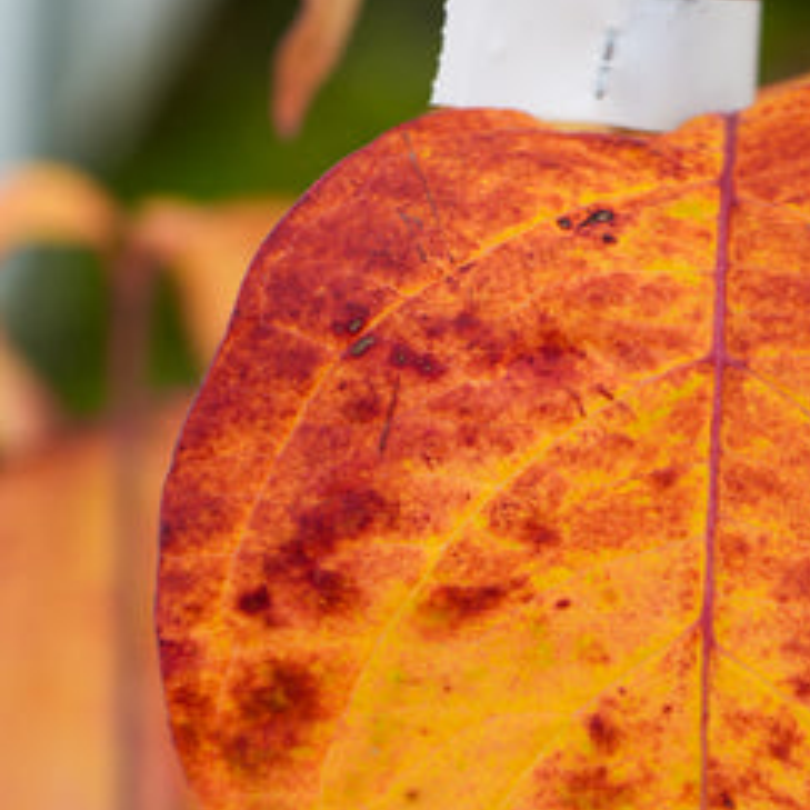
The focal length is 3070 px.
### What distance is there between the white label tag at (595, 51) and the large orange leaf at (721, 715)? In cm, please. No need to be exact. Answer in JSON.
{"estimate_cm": 7}

